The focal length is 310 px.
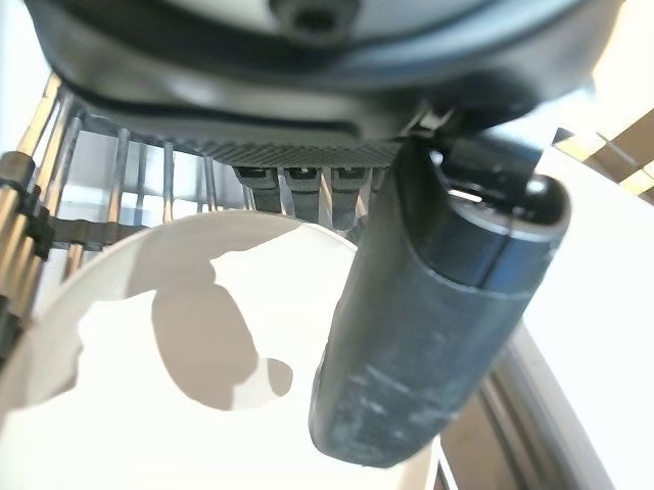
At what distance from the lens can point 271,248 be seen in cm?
18.2

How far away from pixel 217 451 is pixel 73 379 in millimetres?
76

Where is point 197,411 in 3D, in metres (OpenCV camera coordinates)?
(-0.075, 0.081, 0.165)

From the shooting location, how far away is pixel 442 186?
50 millimetres

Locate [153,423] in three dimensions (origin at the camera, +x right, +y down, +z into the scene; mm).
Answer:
(-92, 81, 154)

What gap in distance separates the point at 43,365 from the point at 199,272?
7.7 cm

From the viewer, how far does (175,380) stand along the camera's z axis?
167 mm

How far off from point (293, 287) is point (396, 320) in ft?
0.44

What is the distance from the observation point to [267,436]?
17.0cm

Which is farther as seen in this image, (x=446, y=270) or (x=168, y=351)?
(x=168, y=351)

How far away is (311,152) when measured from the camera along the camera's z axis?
0.08 m

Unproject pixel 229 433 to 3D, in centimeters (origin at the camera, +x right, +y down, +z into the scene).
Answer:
(-5.9, 9.3, 16.5)

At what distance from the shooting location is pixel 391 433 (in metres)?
0.07

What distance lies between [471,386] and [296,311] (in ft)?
0.44

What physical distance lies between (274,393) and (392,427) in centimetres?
12.2

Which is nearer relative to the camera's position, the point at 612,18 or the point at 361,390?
the point at 612,18

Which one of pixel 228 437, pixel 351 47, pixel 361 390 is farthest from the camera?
pixel 228 437

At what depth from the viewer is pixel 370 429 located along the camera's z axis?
0.08 m

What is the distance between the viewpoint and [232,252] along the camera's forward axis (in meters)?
0.18

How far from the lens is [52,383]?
13.9 cm

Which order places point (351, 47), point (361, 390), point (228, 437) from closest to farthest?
point (351, 47)
point (361, 390)
point (228, 437)

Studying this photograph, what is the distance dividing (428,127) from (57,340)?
17.9 cm

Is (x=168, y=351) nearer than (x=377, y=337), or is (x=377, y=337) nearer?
(x=377, y=337)
